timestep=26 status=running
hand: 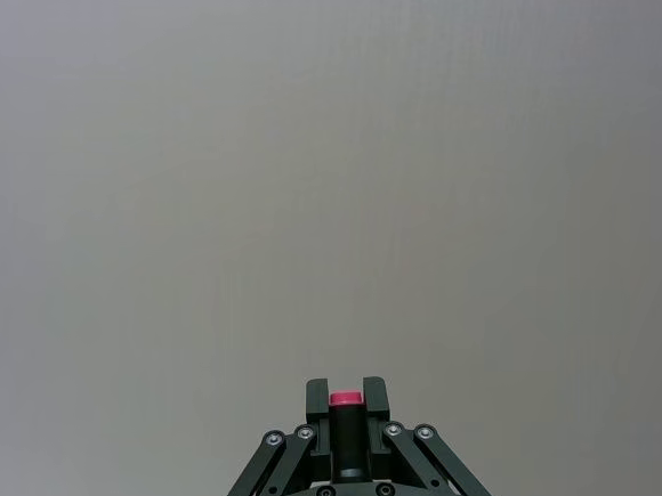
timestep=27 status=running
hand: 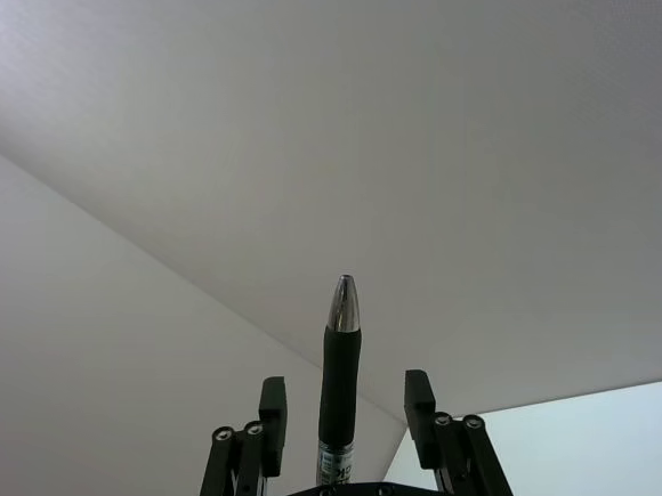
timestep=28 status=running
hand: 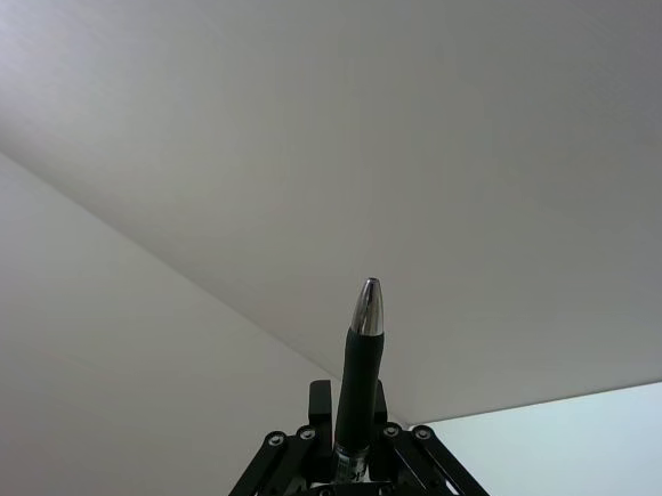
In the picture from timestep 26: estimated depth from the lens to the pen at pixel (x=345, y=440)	5 inches.
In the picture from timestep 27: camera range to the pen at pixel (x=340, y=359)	6 inches.
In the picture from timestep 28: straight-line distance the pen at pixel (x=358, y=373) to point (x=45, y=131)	25 inches.
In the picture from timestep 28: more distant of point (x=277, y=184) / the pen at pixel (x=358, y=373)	Point (x=277, y=184).
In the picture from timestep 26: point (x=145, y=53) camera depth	11 inches.
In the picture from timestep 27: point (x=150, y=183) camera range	23 inches.
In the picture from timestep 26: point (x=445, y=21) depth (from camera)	8 inches.
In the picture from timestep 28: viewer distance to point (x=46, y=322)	27 inches.
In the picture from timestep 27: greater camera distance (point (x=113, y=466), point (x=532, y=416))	Point (x=113, y=466).
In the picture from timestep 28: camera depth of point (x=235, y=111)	15 inches.
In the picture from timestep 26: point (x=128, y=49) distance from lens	11 inches.
